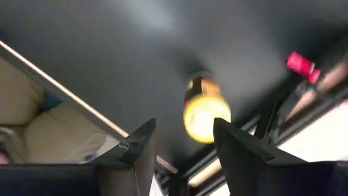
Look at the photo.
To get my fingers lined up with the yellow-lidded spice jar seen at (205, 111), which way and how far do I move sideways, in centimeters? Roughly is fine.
Looks like 2 centimeters right.
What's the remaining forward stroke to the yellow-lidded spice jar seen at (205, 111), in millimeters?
69 millimeters.
